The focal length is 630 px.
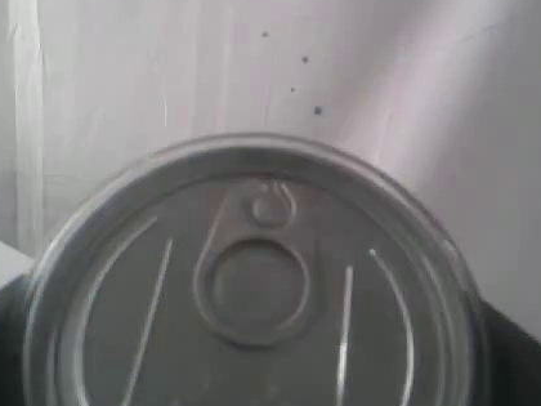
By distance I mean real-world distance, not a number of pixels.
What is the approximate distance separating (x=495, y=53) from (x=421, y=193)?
170 mm

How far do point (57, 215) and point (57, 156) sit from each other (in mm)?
111

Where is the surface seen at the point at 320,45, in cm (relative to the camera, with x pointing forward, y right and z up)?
(71.3, 5.6, 17.8)

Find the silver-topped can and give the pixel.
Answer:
(250, 317)

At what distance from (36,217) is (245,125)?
0.456 m

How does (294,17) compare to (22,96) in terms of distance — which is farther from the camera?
(22,96)

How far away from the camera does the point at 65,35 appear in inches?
34.19

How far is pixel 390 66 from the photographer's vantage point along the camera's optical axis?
2.246 feet

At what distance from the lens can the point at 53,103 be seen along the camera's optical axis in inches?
36.68

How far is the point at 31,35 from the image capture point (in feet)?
2.936

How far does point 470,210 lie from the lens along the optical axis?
69.3cm

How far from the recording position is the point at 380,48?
68.3 cm

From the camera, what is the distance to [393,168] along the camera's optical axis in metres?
0.722

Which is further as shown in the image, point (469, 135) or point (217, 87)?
point (217, 87)

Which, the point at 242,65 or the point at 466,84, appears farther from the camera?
the point at 242,65

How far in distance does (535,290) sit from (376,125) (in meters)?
0.240

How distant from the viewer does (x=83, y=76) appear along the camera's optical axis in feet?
2.905

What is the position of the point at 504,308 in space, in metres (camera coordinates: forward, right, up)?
(0.716, 0.254, -0.114)
